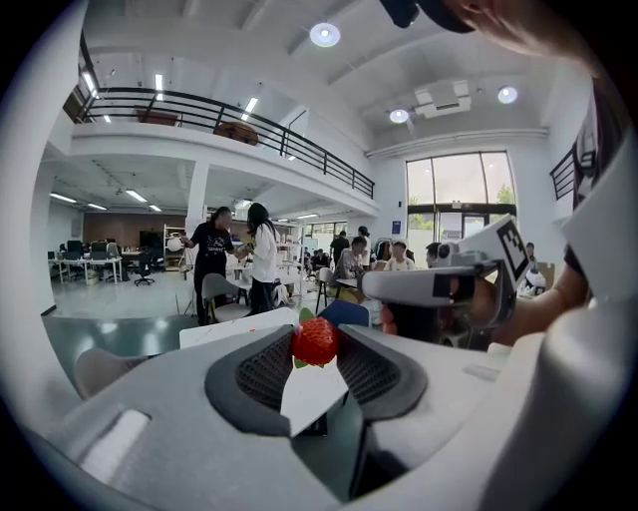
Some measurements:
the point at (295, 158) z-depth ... 3.24 m
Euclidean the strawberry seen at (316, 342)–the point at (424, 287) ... 0.10 m
